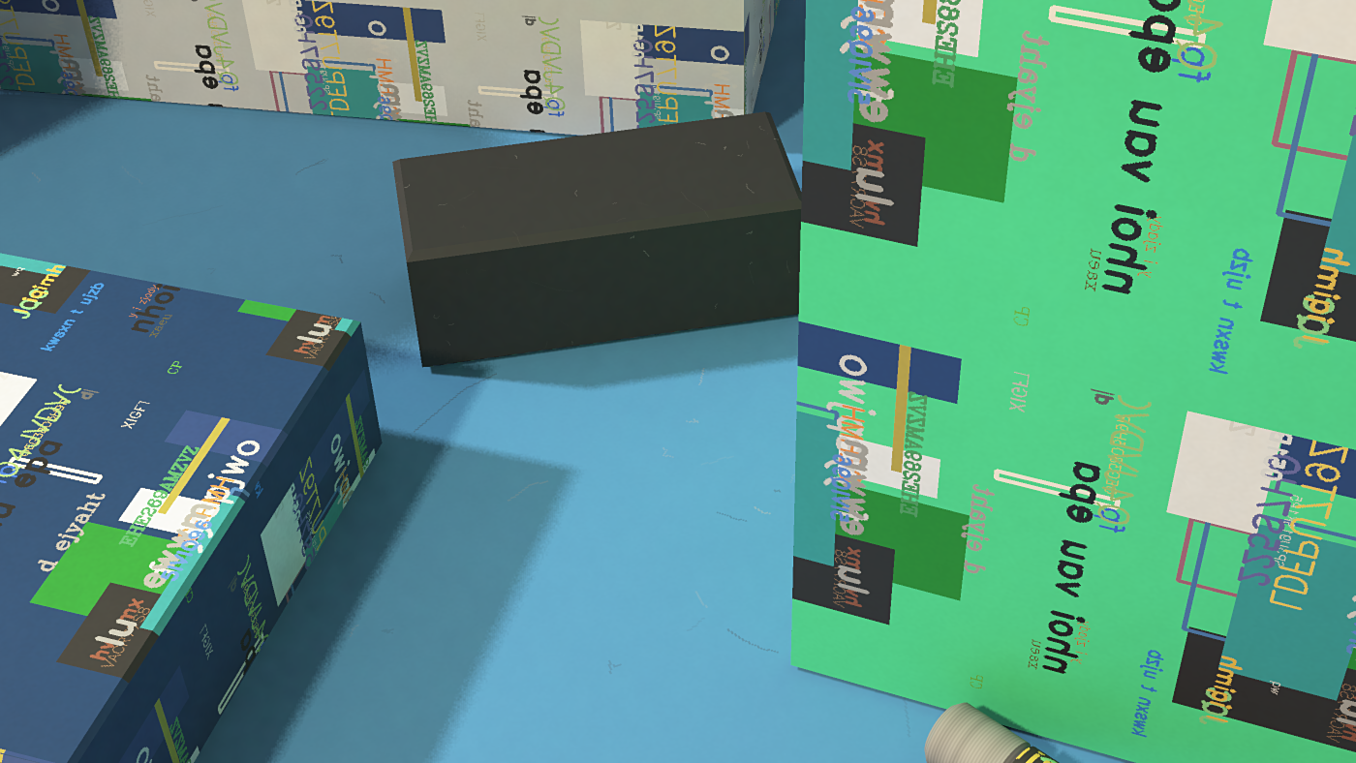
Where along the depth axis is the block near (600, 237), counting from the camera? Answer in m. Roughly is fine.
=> ~0.32 m
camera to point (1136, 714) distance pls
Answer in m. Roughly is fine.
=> ~0.26 m
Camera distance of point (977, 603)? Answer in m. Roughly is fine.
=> ~0.26 m
